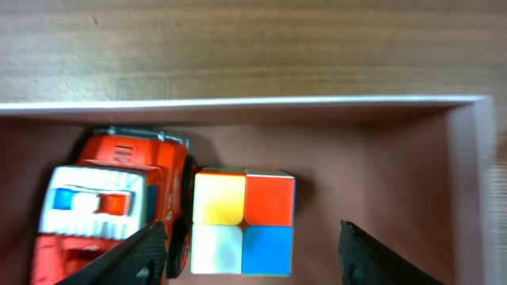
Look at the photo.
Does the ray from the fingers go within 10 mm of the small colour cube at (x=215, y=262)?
no
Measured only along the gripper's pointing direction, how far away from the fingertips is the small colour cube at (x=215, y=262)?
Approx. 1.0 cm.
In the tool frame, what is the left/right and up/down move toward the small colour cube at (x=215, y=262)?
1.6 cm to the left; 2.8 cm down.
